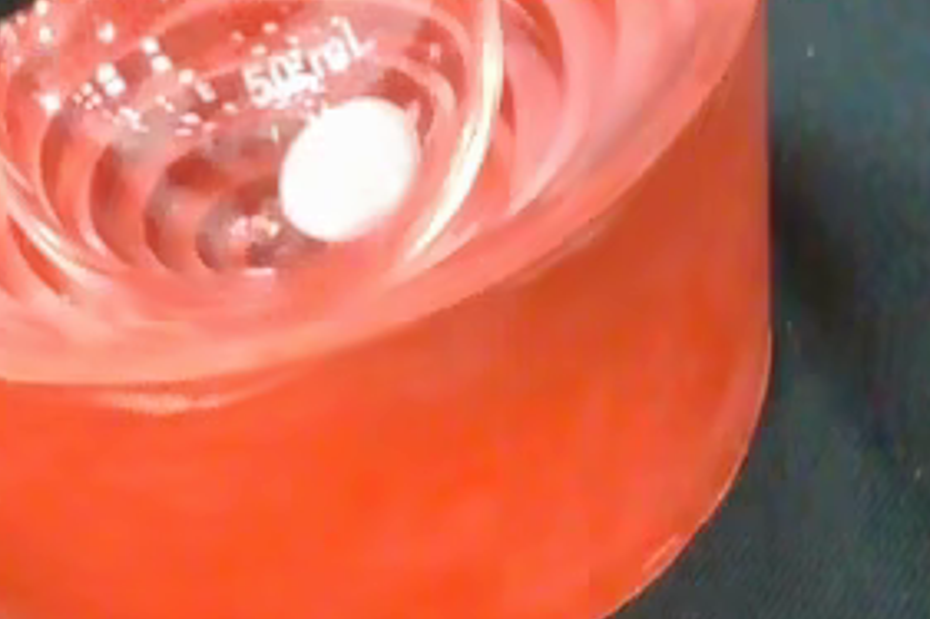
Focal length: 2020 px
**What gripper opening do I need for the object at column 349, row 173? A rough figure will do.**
13 mm

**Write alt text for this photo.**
Close-up of a glossy orange-red rounded object with a white oval spot on a dark background.

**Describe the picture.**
A blurry close-up shows a rounded, bright orange-red object with a shiny, ringed top bearing a white oval spot and white markings, against a dark surface.

